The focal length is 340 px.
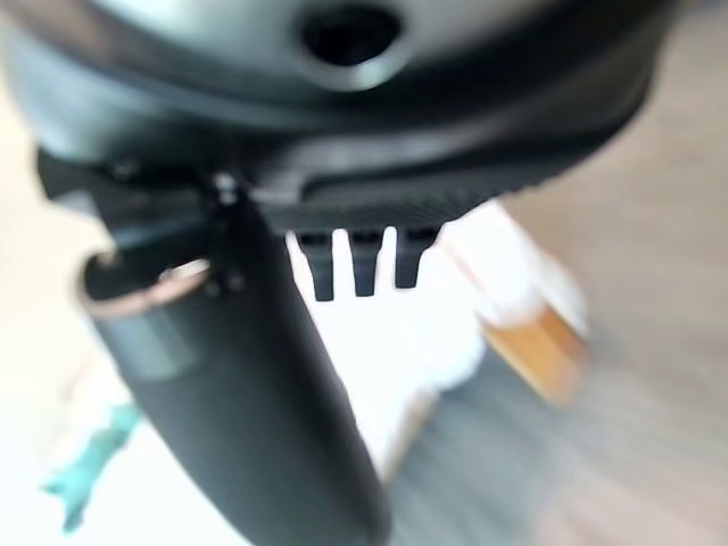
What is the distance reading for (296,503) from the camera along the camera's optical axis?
0.246ft

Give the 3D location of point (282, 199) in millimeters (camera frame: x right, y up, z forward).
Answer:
(-14, 15, 61)

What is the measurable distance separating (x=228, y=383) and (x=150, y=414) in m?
0.018

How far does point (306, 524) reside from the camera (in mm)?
78

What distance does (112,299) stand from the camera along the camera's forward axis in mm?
55

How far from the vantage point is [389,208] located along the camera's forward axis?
7.0 centimetres

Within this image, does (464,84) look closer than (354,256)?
Yes

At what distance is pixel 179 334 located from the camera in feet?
0.184

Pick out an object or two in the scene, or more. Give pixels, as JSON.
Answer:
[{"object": "wooden bed leg", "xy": [540, 342]}, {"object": "teal garment", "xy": [97, 466]}, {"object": "white bed", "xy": [375, 342]}]

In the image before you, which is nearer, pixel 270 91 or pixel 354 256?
pixel 270 91

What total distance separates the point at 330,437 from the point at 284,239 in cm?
4.4

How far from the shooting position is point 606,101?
0.179ft

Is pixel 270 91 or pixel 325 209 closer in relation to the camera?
pixel 270 91

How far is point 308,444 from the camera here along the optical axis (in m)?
0.072

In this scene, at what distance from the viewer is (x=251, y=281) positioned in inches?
2.37

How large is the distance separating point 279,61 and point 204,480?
0.077 meters

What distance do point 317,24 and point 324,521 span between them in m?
0.094

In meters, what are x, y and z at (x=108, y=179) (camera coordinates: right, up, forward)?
(-0.040, 0.016, 0.053)
